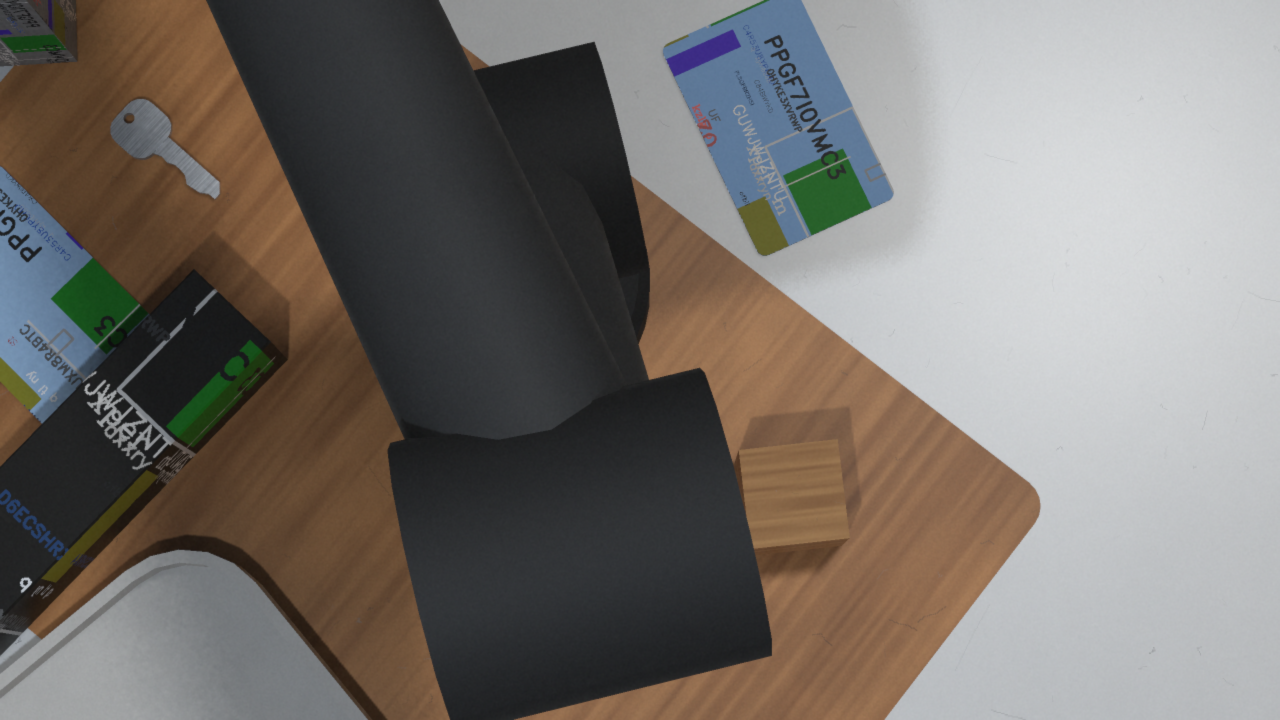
viewer distance to the cube at x=793, y=496 (centimeters) ... 84.9
the point at x=509, y=118 or the point at x=84, y=294 farther away ... point at x=84, y=294
the key at x=158, y=142 depth from viewpoint (centimeters) ... 89.9
depth reading for the card at x=778, y=123 (centimeters) ... 90.3
